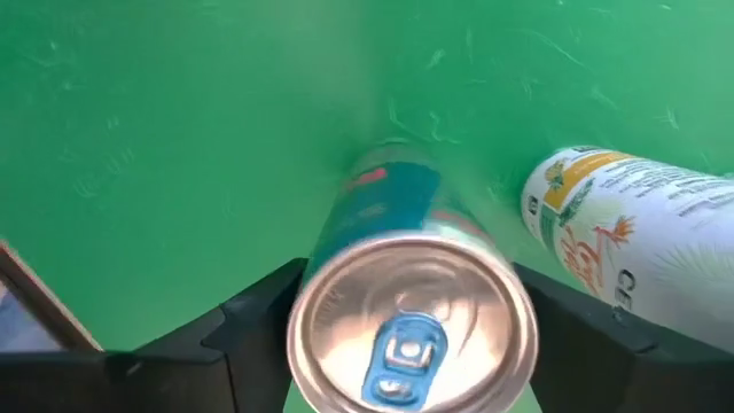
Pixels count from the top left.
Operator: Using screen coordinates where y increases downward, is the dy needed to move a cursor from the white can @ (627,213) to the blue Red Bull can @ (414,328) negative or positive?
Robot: positive
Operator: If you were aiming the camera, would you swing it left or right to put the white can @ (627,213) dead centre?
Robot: right
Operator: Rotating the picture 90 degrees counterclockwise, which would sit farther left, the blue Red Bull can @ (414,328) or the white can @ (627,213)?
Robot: the white can
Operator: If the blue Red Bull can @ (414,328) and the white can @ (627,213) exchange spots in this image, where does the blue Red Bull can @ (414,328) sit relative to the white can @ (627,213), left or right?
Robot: right
